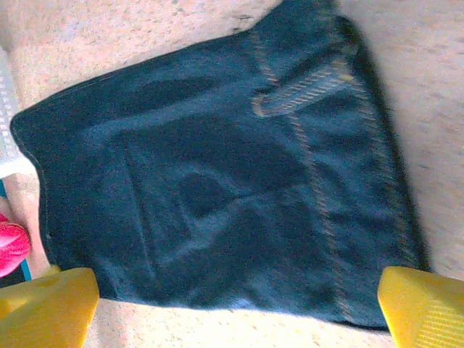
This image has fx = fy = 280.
- In this image, how far are the gripper's fingertips from the denim located at (222, 173) in millimeters? Leave out the unit.
= 118
